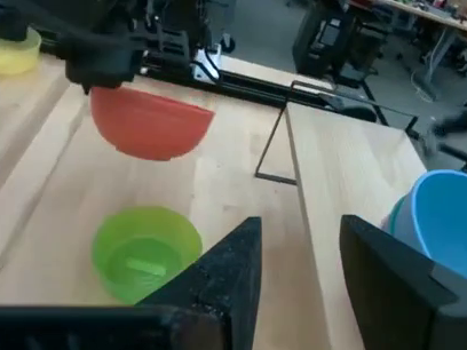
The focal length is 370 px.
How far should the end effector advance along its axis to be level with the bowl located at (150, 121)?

28.5 cm.

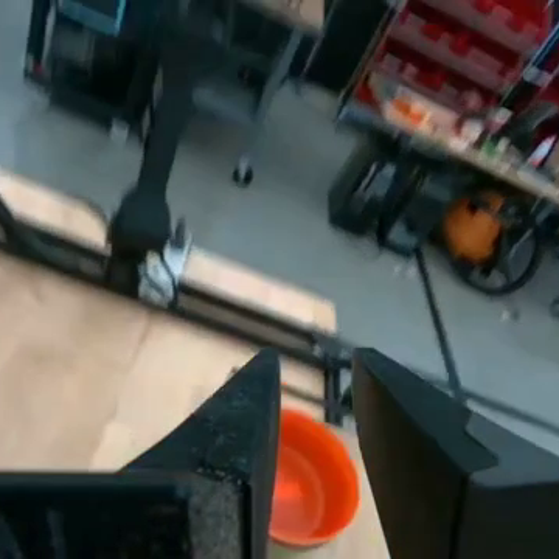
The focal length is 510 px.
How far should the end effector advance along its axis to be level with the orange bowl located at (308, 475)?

26.2 cm.

